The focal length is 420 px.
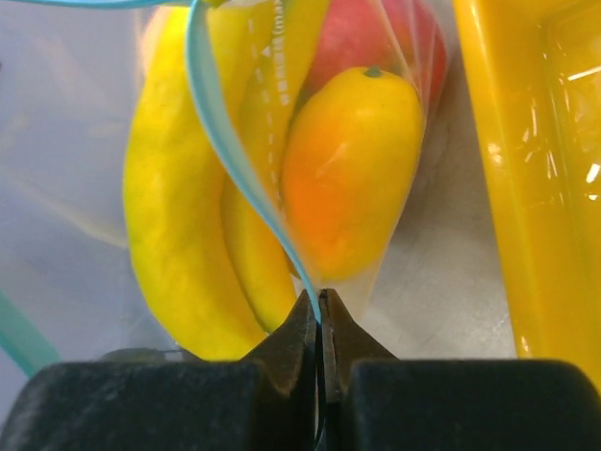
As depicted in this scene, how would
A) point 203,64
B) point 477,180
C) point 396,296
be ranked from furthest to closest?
point 396,296 → point 477,180 → point 203,64

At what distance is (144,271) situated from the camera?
0.154 meters

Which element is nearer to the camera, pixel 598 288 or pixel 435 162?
pixel 598 288

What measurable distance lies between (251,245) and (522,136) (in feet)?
0.390

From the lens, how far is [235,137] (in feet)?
0.480

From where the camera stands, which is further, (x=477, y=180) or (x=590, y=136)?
(x=477, y=180)

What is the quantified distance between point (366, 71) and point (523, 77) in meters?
0.071

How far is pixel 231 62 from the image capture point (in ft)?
0.465

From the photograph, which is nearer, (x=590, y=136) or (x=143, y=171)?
(x=143, y=171)

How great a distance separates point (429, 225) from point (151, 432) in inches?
9.22

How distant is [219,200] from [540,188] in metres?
0.131

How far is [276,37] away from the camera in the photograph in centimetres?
15.0

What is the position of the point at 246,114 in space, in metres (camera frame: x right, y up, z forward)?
(-0.019, 0.040, 0.153)

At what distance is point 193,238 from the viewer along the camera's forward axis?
153 millimetres

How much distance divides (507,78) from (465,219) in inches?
3.41

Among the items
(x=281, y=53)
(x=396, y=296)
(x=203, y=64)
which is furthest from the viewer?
(x=396, y=296)

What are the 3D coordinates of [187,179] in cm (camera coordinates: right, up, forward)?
(-3.9, 1.6, 14.7)

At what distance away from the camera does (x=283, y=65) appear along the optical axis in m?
0.156

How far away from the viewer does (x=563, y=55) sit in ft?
0.616

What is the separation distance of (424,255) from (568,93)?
0.372 feet

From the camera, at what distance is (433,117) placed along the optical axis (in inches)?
9.54

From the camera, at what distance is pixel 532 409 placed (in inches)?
1.21

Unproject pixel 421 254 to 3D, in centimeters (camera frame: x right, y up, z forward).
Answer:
(7.4, -1.8, 25.2)
